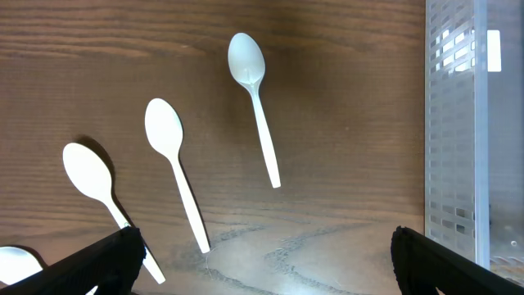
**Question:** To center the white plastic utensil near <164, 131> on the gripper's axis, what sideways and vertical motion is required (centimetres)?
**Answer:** 10.4 centimetres left / 3.5 centimetres down.

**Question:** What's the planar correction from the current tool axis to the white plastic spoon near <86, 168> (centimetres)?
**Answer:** 18.2 centimetres left / 6.5 centimetres down.

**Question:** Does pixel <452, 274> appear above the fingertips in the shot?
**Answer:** No.

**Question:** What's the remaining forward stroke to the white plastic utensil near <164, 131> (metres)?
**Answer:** 0.187 metres.

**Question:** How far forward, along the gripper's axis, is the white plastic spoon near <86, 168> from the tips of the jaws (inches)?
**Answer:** 6.4 inches.

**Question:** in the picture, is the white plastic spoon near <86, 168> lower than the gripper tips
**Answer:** No.

